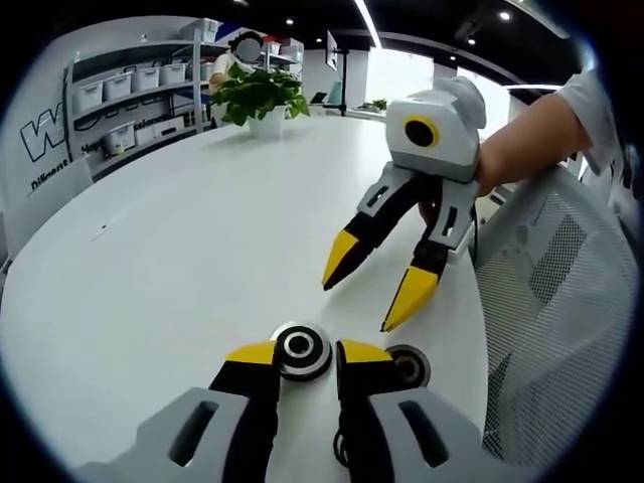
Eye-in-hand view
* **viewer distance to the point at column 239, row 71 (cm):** 55.9
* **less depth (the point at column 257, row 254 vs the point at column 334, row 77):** point at column 257, row 254
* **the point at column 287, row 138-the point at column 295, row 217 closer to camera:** point at column 295, row 217
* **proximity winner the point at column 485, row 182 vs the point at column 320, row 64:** point at column 485, row 182
